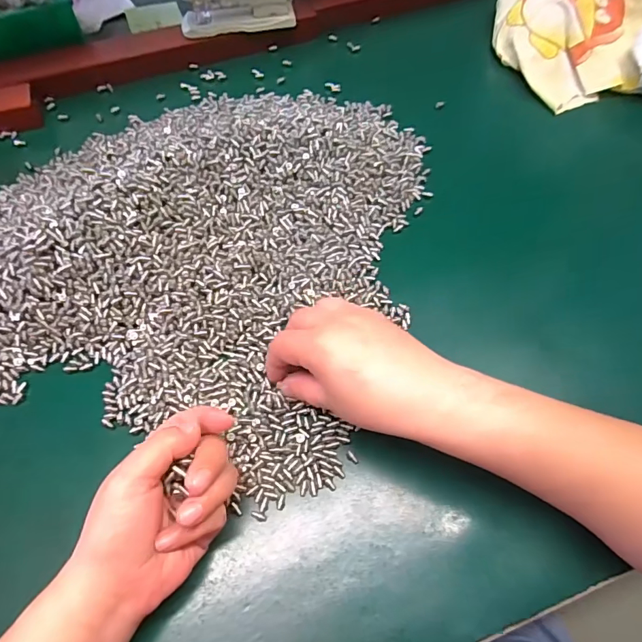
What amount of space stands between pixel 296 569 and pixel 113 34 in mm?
643

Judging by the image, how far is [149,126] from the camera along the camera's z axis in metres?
0.489

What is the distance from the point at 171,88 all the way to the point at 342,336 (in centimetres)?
41.3

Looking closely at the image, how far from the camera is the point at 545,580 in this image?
0.263m

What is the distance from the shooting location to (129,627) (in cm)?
22.5

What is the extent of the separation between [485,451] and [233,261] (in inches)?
9.81

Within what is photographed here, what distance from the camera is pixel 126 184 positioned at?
15.22 inches

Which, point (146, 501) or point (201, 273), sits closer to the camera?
point (146, 501)

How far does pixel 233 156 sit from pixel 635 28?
0.481m

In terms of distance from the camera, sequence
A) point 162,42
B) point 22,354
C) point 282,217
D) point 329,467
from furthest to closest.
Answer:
1. point 162,42
2. point 282,217
3. point 22,354
4. point 329,467

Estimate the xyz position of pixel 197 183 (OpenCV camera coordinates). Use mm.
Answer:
(-112, -123, 417)

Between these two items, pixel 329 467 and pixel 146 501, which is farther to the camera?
pixel 329 467

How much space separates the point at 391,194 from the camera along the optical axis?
0.436 meters

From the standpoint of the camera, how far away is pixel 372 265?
39.7 cm

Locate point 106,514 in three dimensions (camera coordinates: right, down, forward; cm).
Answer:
(-11.3, 10.2, 22.3)

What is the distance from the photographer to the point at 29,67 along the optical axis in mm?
536

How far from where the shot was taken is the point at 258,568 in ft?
0.891

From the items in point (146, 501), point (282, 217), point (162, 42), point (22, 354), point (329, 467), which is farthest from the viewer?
point (162, 42)

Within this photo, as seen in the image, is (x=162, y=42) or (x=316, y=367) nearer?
(x=316, y=367)

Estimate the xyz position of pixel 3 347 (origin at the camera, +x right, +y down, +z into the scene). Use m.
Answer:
(-0.251, 0.022, 0.348)

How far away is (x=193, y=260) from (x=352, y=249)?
138 mm

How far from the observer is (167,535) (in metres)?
0.240

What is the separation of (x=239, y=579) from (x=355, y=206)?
0.322m
